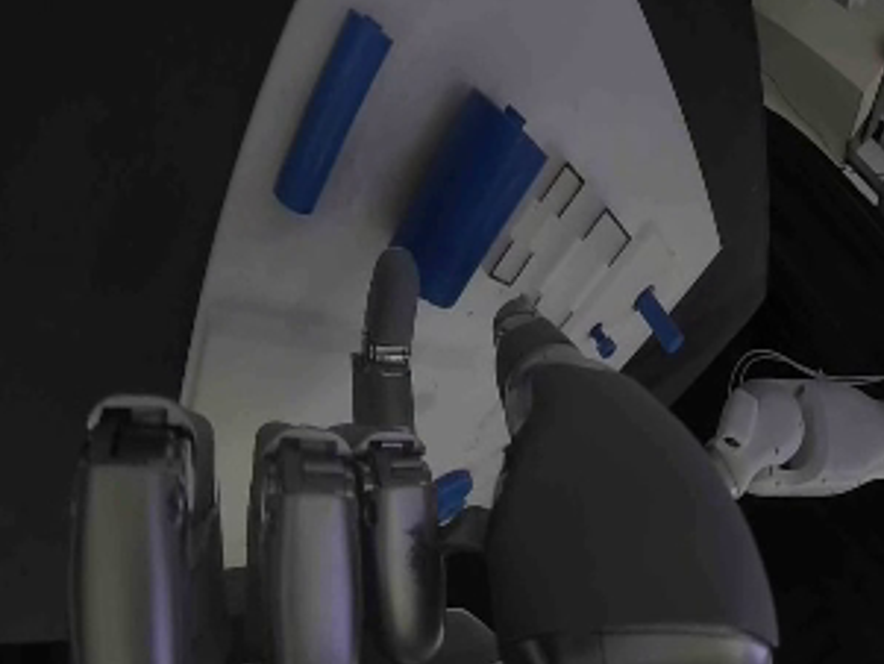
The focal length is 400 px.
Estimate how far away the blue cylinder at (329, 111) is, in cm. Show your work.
Actual size ≈ 4.8 cm
Opposite edges: (287, 204), (372, 21)
Apparent size = √((372 − 287)² + (204 − 21)²) = 202 px
Distance from the camera = focal length × actual size / apparent size = 400 × 4.8 / 202 = 9.5 cm
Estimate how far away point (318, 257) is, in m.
0.141
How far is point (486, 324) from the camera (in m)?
0.222
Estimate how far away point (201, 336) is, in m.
0.137
